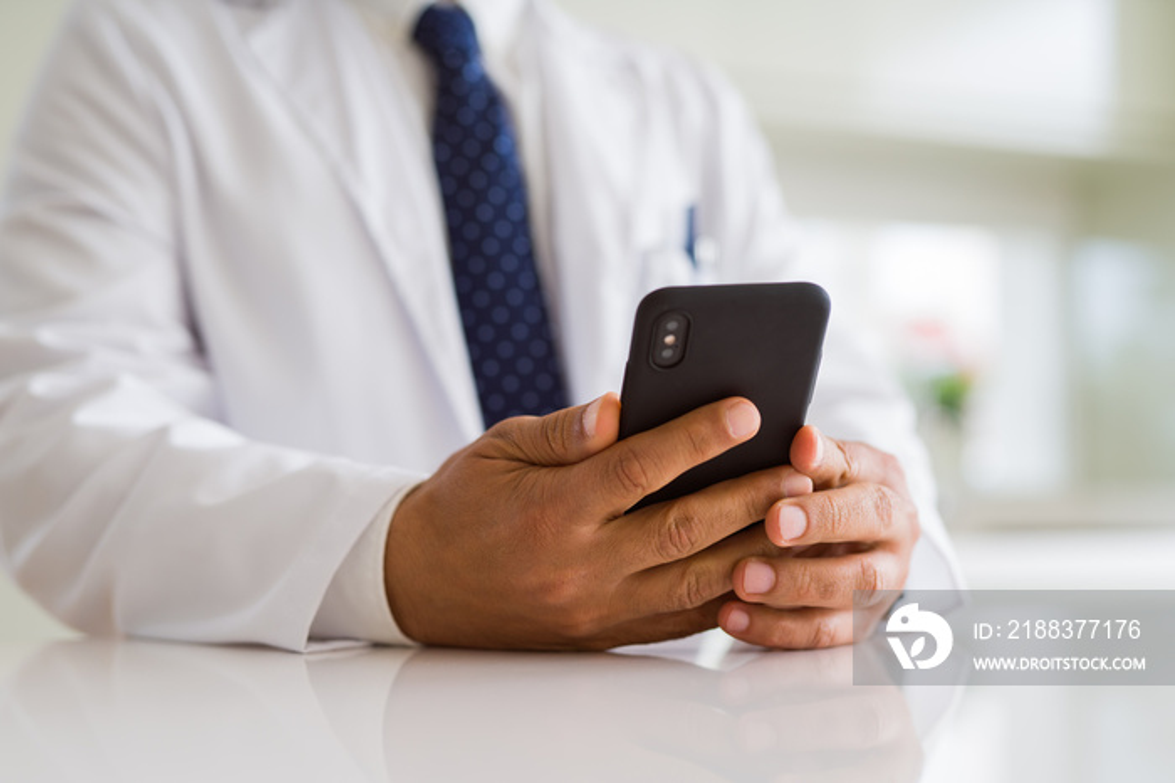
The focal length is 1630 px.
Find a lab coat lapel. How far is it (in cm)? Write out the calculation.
Location: (591, 200)
Endpoints: (554, 9), (601, 392)
Size in pixels = sqrt((601 - 554)**2 + (392 - 9)**2) = 386 px
Real size ~ 21.7 cm
Depth = focal length * real size / size in pixels = 1630 * 21.7 / 386 = 91.6 cm
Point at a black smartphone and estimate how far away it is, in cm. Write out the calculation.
Location: (724, 367)
Endpoints: (621, 437), (826, 293)
Size in pixels = sqrt((826 - 621)**2 + (437 - 293)**2) = 251 px
Real size ~ 9.0 cm
Depth = focal length * real size / size in pixels = 1630 * 9.0 / 251 = 58.4 cm
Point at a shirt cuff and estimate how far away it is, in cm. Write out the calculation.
Location: (363, 588)
Endpoints: (349, 637), (402, 489)
Size in pixels = sqrt((402 - 349)**2 + (637 - 489)**2) = 157 px
Real size ~ 6.2 cm
Depth = focal length * real size / size in pixels = 1630 * 6.2 / 157 = 64.4 cm
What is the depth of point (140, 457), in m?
0.704
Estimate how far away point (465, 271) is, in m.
0.881
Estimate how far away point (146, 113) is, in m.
0.847
